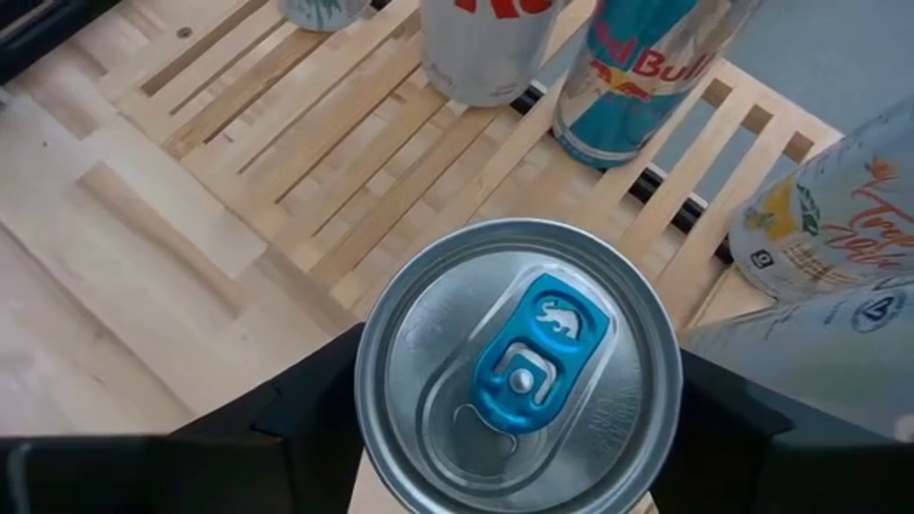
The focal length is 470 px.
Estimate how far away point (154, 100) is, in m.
0.251
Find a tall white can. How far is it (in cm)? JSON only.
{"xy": [487, 34], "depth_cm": 20.1}
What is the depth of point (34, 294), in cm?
38.2
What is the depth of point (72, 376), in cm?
36.4
